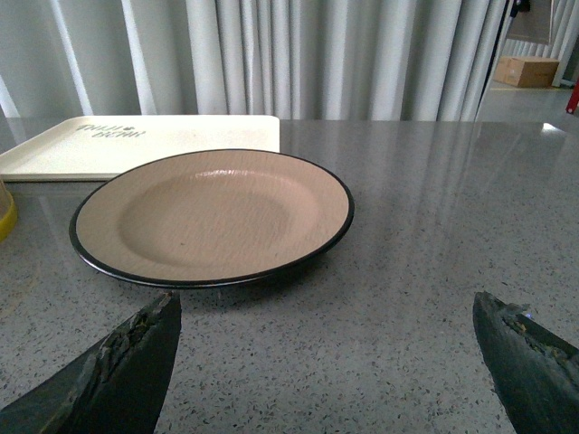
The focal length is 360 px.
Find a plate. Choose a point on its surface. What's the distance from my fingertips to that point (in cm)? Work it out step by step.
Where the fingertips would meet: pixel (318, 302), depth ≈ 10.0 cm
Plate: pixel (213, 212), depth ≈ 34.1 cm
Forward = object depth − fingertip depth = 34.1 − 10.0 = 24.1 cm
Right of the fingertips ≈ -8.0 cm
Down from the fingertips ≈ -3.1 cm
Straight-line distance = √(forward² + right² + down²) = √(24.1² + (-8.0)² + (-3.1)²) = 25.6 cm
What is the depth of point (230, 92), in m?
0.68
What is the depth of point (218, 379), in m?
0.21
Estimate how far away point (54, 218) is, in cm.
36.7
